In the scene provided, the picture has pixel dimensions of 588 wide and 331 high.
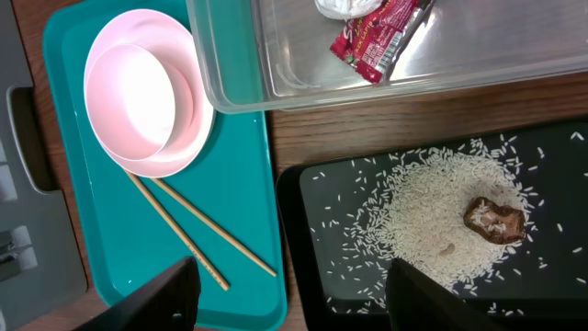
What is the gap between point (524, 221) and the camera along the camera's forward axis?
235 millimetres

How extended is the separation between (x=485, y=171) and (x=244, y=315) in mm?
311

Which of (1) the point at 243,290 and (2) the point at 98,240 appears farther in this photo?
(2) the point at 98,240

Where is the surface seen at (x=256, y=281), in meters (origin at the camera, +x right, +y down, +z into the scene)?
(-0.041, 0.140, 0.355)

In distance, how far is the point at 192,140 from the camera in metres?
0.338

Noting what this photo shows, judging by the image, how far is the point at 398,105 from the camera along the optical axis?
27.4 centimetres

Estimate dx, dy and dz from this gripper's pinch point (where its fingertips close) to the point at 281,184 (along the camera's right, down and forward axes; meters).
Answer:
(-0.009, -0.016, 0.196)

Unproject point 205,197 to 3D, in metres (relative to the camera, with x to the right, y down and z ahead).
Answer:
(-0.103, 0.039, 0.358)

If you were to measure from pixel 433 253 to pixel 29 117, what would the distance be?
550 mm

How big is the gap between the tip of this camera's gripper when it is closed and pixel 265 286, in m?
0.281

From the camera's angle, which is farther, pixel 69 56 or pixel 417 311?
pixel 69 56

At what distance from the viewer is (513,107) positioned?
0.802 feet

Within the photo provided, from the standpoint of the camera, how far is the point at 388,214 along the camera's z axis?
289mm

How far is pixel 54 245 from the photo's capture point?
16.88 inches

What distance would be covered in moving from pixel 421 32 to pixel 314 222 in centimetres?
20.5

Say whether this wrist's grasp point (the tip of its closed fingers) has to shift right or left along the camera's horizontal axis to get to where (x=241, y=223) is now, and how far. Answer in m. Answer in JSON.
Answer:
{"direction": "left", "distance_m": 0.058}

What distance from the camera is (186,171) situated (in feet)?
1.184

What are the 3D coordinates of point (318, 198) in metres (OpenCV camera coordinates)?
(0.028, 0.035, 0.311)

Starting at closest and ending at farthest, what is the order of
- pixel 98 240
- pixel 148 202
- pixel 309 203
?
1. pixel 309 203
2. pixel 148 202
3. pixel 98 240

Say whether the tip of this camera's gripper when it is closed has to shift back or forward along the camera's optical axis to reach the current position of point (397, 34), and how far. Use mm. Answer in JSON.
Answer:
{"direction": "forward", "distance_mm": 139}

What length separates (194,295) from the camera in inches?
3.63

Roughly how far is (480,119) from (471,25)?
77mm

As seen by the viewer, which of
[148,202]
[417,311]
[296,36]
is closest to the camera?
[417,311]

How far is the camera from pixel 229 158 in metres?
0.339

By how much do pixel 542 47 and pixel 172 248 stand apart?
436 mm

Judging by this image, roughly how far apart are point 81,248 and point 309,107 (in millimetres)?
420

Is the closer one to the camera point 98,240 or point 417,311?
point 417,311
